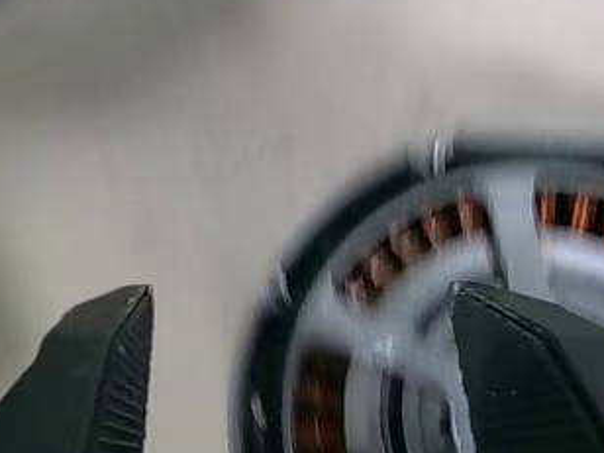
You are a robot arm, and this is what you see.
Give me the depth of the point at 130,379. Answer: 8.5 centimetres
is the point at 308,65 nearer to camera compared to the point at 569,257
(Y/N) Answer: N
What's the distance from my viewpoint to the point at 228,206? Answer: 15.2 centimetres
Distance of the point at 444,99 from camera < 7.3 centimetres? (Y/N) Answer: N
